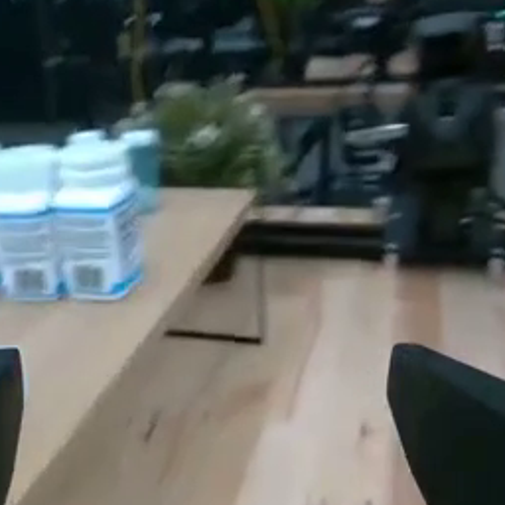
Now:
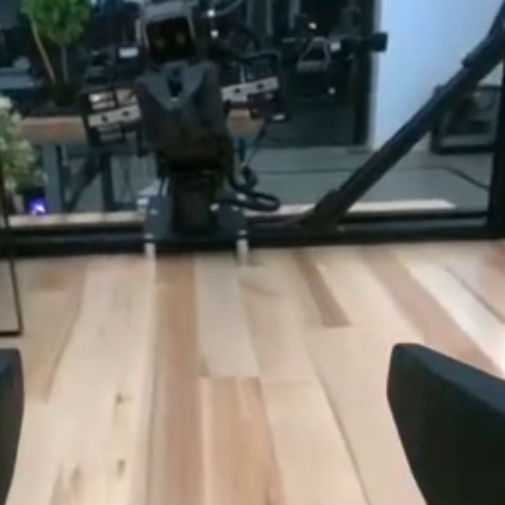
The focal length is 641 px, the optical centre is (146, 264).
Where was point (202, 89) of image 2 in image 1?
[479, 116]
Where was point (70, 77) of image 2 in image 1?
[298, 43]
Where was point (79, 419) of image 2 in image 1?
[324, 445]
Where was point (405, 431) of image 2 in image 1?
on the gripper
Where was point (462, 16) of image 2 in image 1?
out of view
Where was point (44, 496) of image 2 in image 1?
out of view
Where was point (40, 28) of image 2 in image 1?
out of view
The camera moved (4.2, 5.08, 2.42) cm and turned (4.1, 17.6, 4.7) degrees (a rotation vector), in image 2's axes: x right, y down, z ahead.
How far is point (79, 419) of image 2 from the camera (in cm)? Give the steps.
Same point in image 1: (324, 445)
Lens distortion: small
Corrected for the turn = (324, 445) rotated by (-4.1, -17.6, -4.7) degrees = (140, 480)
Parallax in x = 140 - 79 = 61 px
Pixels from centre = 140 - 146 = -6 px
Depth = (focal length * move right - pixels from centre * move ahead) / parallax = (641 * 4.2 - (-6) * 2.42) / 61 = (2692.2 - (-14.52)) / 61 = 2706.72 / 61 = 44.4 cm
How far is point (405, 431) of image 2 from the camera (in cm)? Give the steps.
Same point in image 1: it moves with the camera, so can't triangulate
Depth ≈ 10.1 cm
